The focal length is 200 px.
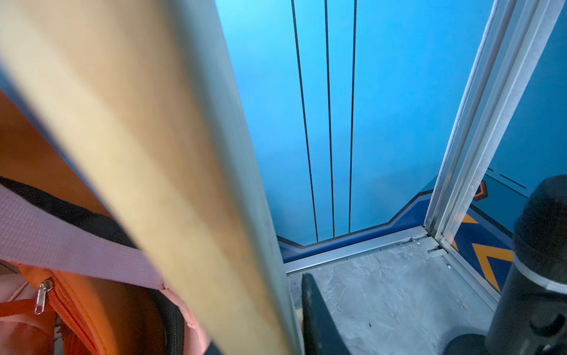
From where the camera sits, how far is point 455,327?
11.84 inches

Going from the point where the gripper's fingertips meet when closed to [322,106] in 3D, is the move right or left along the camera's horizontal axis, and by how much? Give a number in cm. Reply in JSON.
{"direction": "right", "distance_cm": 6.4}

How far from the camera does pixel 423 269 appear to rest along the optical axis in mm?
374

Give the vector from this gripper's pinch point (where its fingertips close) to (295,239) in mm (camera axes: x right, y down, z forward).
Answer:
(38, 79, 327)

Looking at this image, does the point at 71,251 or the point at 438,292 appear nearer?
the point at 71,251

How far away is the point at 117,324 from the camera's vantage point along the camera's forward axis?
0.580 ft

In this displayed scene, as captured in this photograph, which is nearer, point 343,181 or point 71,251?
point 71,251

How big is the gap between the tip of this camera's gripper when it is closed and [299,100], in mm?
234

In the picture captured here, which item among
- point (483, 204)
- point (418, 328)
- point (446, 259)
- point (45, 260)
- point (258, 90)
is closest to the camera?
point (45, 260)

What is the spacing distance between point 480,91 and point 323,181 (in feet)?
0.839

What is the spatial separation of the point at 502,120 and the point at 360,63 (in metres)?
0.229

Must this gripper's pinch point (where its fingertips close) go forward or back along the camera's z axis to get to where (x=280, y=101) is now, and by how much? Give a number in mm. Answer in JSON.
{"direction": "forward", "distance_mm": 176}

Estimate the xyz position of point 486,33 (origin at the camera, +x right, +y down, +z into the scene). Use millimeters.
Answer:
(280, -175, 266)

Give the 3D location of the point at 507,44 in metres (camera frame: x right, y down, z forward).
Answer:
(0.288, -0.151, 0.248)

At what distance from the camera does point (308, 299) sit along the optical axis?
0.247 ft

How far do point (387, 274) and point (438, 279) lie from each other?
0.084 m

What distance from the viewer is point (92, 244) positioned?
0.132 metres

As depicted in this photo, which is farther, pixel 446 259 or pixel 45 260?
pixel 446 259

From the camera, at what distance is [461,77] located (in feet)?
0.983

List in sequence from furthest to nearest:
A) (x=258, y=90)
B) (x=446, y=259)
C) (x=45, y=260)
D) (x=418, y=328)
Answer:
(x=446, y=259) > (x=418, y=328) > (x=258, y=90) > (x=45, y=260)

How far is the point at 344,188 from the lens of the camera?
37.4 cm

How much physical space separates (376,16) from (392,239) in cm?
40.0

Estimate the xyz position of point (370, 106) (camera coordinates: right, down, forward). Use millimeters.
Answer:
(140, -94, 299)

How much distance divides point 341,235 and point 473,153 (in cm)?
26.4

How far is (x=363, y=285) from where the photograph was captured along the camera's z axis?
37.0 cm

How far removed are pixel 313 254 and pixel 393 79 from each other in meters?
0.350

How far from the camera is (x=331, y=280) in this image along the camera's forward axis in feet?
1.266
